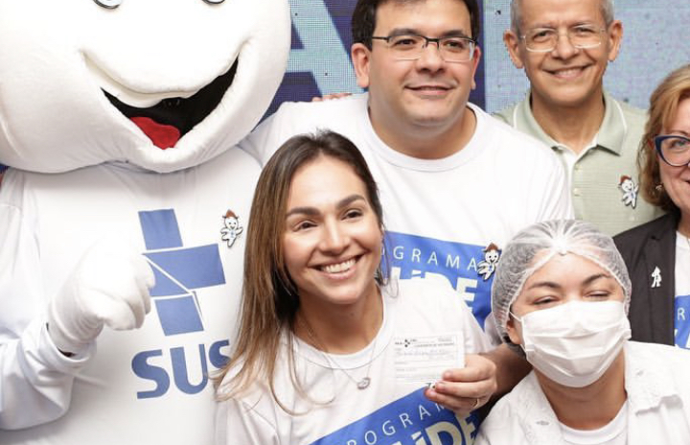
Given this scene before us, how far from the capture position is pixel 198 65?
8.07 feet

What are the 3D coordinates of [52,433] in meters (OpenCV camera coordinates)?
(-0.63, 0.45, 2.52)

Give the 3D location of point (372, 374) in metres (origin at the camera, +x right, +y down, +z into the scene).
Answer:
(0.06, 0.31, 2.38)

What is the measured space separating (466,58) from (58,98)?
3.02ft

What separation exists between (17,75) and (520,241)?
3.62 feet

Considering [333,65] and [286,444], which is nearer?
[286,444]

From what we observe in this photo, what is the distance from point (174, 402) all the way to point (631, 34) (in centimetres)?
204

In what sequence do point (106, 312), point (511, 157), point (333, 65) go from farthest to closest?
point (333, 65), point (511, 157), point (106, 312)

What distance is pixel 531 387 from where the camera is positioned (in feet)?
8.18

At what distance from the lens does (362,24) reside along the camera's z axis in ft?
9.12

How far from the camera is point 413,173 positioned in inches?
106

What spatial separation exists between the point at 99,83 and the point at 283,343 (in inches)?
26.4

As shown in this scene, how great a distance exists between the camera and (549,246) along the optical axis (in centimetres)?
240

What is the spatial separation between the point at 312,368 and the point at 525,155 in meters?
0.78

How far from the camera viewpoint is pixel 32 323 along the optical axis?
2446 millimetres

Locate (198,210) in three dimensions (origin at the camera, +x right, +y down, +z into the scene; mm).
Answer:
(-328, -27, 2608)

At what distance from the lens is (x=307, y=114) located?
9.28 ft

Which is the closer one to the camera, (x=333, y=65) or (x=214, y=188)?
(x=214, y=188)

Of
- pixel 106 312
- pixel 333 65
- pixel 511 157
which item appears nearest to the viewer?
pixel 106 312

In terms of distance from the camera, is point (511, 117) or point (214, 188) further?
point (511, 117)

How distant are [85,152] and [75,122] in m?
0.10

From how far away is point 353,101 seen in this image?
288 cm

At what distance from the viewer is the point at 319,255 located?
2357 mm
